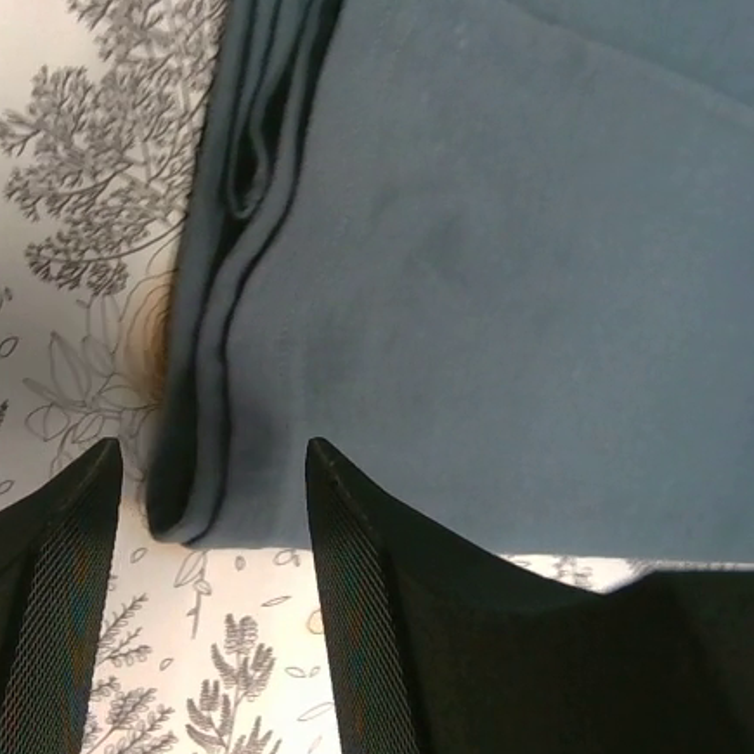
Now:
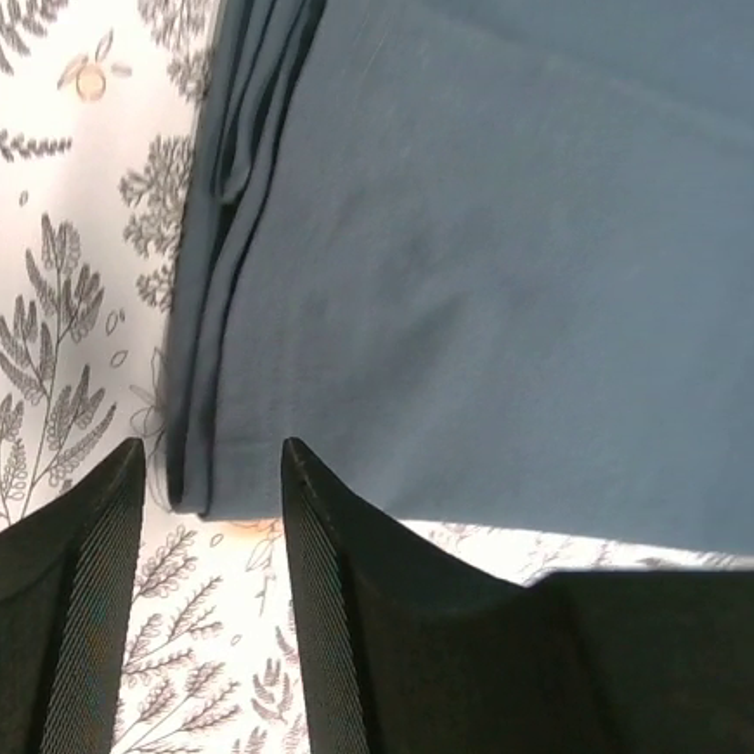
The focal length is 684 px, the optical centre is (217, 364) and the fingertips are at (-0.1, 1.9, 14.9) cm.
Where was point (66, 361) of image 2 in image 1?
out of view
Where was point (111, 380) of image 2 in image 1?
out of view
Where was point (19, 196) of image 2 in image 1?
out of view
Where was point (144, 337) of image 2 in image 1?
[38, 319]
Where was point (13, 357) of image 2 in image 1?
out of view
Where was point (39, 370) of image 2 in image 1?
out of view
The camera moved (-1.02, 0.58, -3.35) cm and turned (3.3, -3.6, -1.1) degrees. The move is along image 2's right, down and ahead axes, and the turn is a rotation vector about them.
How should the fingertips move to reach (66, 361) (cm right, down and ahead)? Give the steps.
Match in image 1: out of view, so can't triangulate
Estimated depth ≈ 18.6 cm
Right of the camera = (x − centre x) × depth ÷ focal length = (66 − 217) × 18.6 ÷ 684 = -4.1 cm
Down from the camera = (y − centre y) × depth ÷ focal length = (361 − 364) × 18.6 ÷ 684 = -0.1 cm
From the fingertips = (right, down, depth) − fingertips = (-4.1, -0.1, 18.6) − (-0.1, 1.9, 14.9) = (-4.0, -2.0, 3.7) cm
Would closing now pinch that exact spot? no
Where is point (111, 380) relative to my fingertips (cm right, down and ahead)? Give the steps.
Match in image 1: out of view, so can't triangulate
Estimated depth ≈ 19.1 cm
Right of the camera = (x − centre x) × depth ÷ focal length = (111 − 217) × 19.1 ÷ 684 = -3.0 cm
Down from the camera = (y − centre y) × depth ÷ focal length = (380 − 364) × 19.1 ÷ 684 = 0.4 cm
From the fingertips = (right, down, depth) − fingertips = (-3.0, 0.4, 19.1) − (-0.1, 1.9, 14.9) = (-2.9, -1.5, 4.2) cm
Would closing now pinch that exact spot? no
